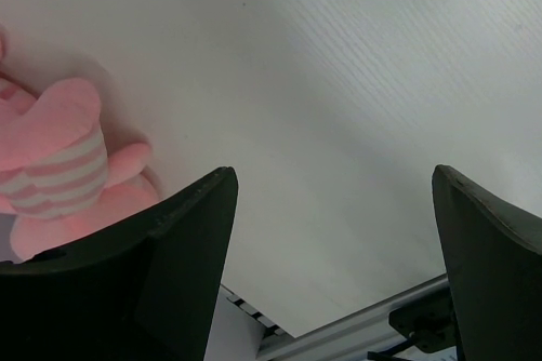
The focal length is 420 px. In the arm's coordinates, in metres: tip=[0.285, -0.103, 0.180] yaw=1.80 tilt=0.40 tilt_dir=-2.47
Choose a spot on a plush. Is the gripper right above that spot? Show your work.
Plush: pixel (49, 173)
Spot straight below the gripper: (378, 35)
Error right in the image ≈ -0.220 m
Error up in the image ≈ -0.081 m
Image right, in the arm's axes = (cos(yaw), sin(yaw)) = (cos(1.80), sin(1.80)) = (-0.227, 0.974)
Image up, in the arm's axes = (-sin(yaw), cos(yaw)) = (-0.974, -0.227)
Move = error right × image right + error up × image up = -0.220 × (-0.227, 0.974) + (-0.081) × (-0.974, -0.227) = (0.129, -0.196) m
New position = tip + move = (0.285, -0.103) + (0.129, -0.196) = (0.414, -0.299) m
Distance to move = √(0.129² + (-0.196)²) = 0.235 m
Lined up (within 0.02 m)? 0.235 ≥ 0.02, so no
